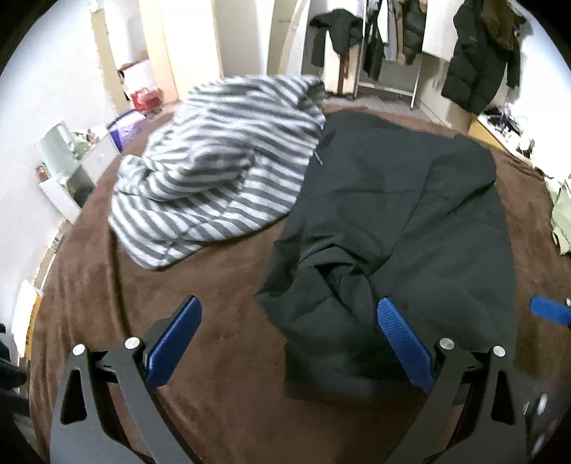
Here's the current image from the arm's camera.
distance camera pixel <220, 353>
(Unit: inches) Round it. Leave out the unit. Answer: 7
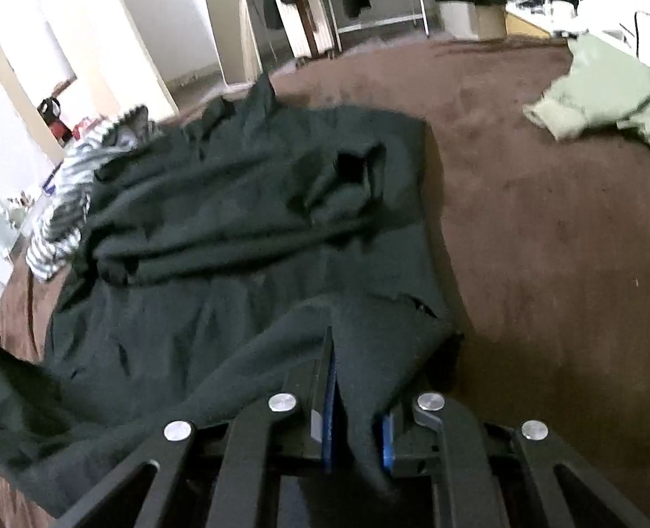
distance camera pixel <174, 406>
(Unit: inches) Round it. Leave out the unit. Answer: 11
